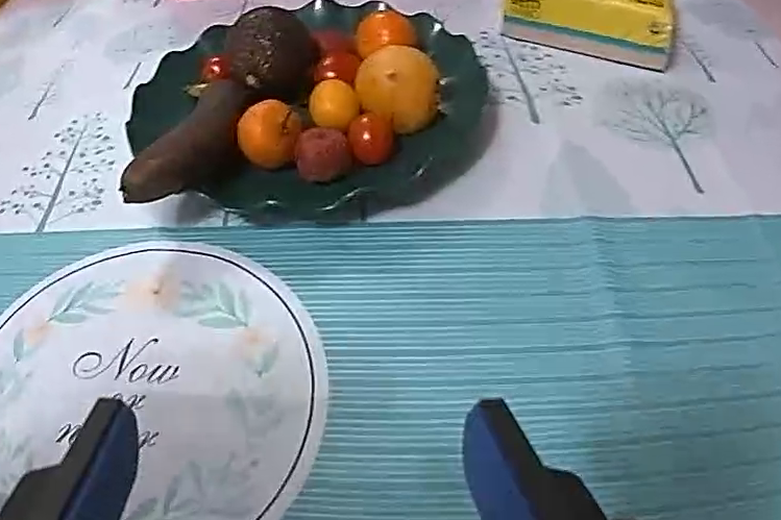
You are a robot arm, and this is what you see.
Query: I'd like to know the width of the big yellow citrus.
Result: A gripper closing on the big yellow citrus needs an opening of about 54 mm.
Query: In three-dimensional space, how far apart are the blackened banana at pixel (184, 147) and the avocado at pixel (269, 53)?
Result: A straight line from the blackened banana to the avocado would be 102 mm long.
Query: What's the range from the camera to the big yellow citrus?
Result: From the viewpoint of this photo, the big yellow citrus is 369 mm away.
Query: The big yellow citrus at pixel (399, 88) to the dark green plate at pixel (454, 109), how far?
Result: The distance from the big yellow citrus to the dark green plate is 44 mm.
